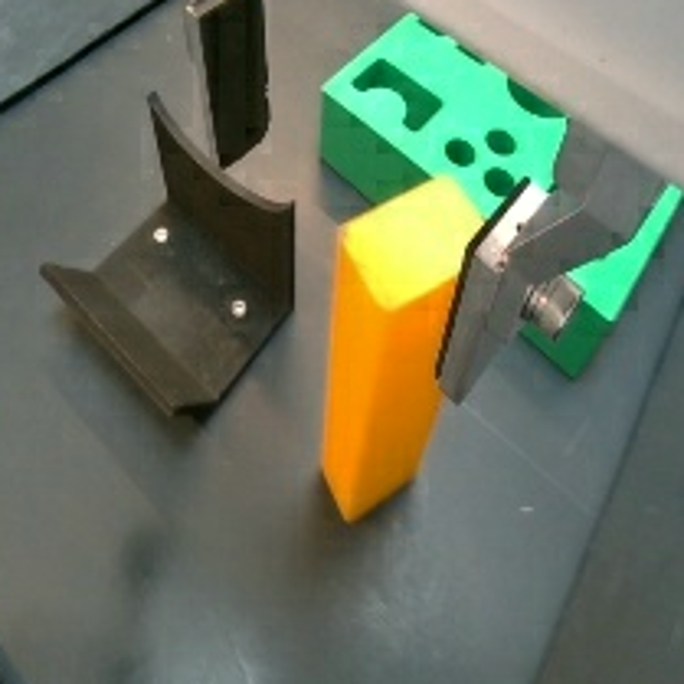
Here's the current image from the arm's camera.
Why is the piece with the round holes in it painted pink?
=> It isn't pink; the piece with the round holes is green.
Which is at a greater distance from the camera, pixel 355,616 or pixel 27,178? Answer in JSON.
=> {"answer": "pixel 27,178"}
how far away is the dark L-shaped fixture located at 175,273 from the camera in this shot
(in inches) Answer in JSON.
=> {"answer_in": 13.6}
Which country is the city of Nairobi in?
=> Kenya
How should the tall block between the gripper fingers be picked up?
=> Close the fingers evenly on opposite sides of it and lift straight up so it doesn't tip over.
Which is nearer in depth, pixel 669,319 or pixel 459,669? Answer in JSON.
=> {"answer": "pixel 459,669"}
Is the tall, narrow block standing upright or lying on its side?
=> It is standing upright on its end.
